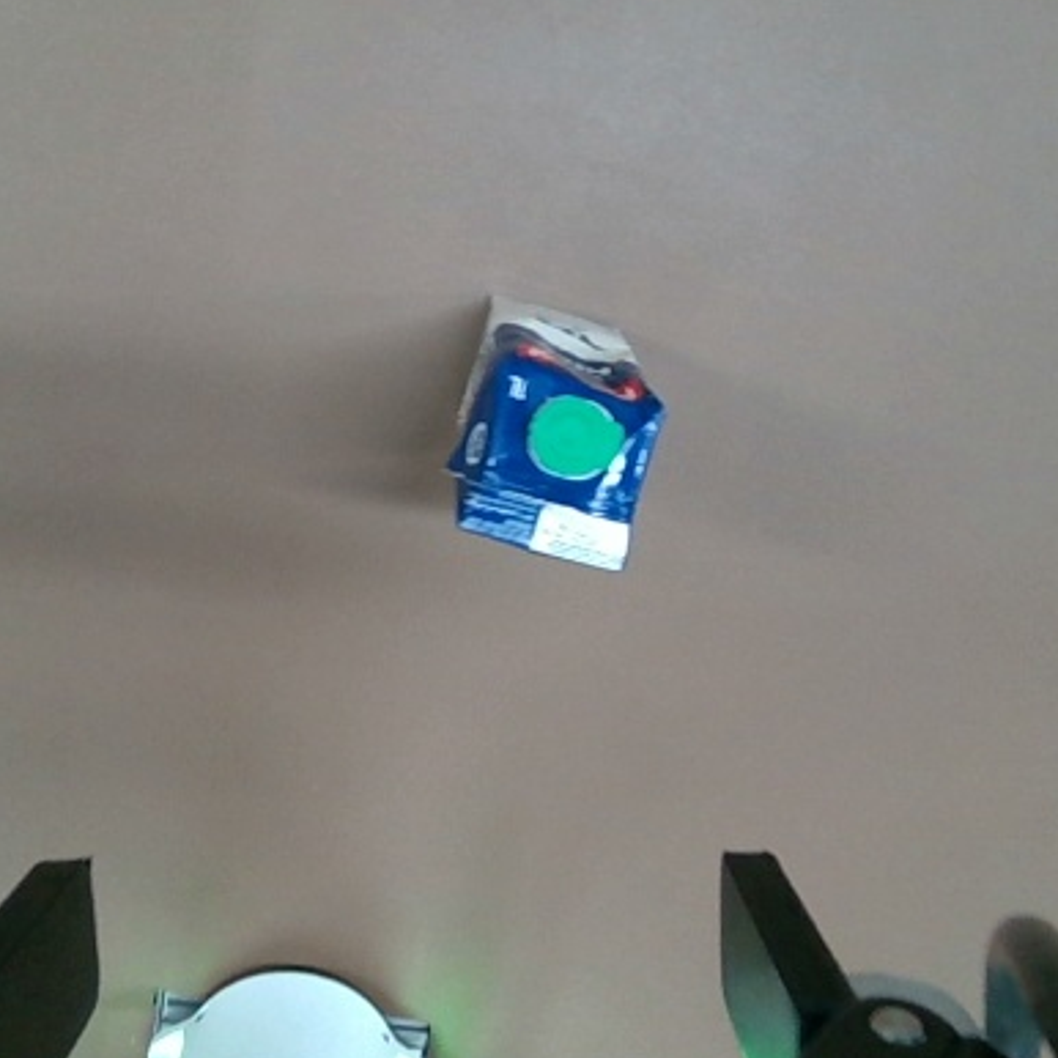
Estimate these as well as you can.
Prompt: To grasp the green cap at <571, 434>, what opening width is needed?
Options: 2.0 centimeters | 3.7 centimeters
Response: 3.7 centimeters

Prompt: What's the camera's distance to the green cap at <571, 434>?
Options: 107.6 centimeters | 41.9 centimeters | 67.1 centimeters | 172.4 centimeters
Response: 41.9 centimeters

